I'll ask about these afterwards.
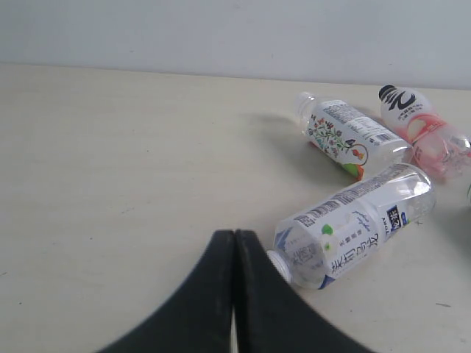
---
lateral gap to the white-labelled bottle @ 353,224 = Right 10.0 centimetres.
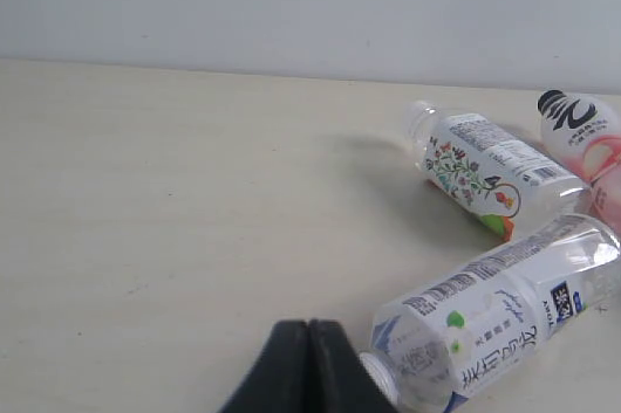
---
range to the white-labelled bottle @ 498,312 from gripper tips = 21.5 centimetres.
